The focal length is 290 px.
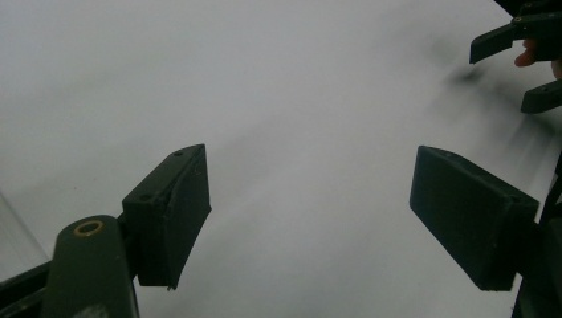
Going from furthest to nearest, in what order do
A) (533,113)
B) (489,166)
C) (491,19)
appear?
(491,19) > (489,166) > (533,113)

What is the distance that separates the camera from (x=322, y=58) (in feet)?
0.82

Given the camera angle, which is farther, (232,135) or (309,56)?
(309,56)

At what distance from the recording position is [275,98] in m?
0.22

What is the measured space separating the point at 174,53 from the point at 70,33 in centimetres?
6.3

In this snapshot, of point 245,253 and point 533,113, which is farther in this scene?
point 533,113

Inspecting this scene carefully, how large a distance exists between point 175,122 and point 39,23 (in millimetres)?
106

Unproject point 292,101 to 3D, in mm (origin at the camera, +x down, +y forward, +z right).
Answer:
(-44, 220, 8)

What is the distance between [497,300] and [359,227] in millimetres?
119

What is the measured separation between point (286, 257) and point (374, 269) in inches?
2.37

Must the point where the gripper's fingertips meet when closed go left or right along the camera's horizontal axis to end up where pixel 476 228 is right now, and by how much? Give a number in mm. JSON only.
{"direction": "right", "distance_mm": 43}

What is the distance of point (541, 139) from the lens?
310 millimetres

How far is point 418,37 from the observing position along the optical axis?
31.5 centimetres

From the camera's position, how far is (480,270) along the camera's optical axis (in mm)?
76

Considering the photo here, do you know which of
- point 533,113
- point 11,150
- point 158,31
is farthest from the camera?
point 533,113

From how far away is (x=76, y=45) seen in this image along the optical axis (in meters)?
0.18

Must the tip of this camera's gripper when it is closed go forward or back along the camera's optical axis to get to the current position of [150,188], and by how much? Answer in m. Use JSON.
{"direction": "back", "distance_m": 0.042}

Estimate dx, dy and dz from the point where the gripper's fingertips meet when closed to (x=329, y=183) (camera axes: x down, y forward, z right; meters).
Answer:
(0.015, 0.089, 0.024)

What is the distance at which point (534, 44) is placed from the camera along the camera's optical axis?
27.8 cm

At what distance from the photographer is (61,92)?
0.550ft

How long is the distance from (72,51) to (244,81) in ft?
0.36

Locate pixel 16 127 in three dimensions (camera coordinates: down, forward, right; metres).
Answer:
(-0.017, 0.152, -0.141)

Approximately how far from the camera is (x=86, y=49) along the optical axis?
0.601 feet

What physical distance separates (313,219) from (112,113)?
0.458ft

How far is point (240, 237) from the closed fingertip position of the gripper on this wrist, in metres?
0.08

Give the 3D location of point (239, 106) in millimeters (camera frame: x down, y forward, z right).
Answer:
(-37, 203, -30)
